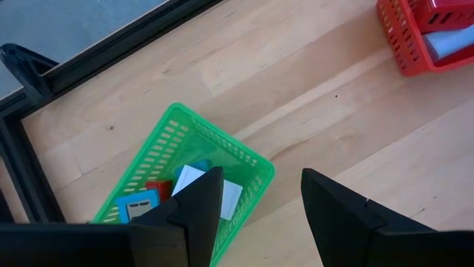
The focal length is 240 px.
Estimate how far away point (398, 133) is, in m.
0.256
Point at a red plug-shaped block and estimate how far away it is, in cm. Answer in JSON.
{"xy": [164, 185], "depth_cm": 24.2}
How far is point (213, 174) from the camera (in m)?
0.096
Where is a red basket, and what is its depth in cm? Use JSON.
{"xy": [394, 10], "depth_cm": 23.1}
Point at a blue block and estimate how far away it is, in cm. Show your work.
Pixel: (137, 203)
Edges: (118, 211), (159, 201)
Size in pixels = √((159 - 118)² + (211 - 201)²) = 42 px
Real size ≈ 3.8 cm
Depth = focal length × real size / size in pixels = 240 × 3.8 / 42 = 21.7 cm
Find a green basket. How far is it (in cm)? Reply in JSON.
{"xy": [187, 140], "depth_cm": 26.9}
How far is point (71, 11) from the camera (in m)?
1.239
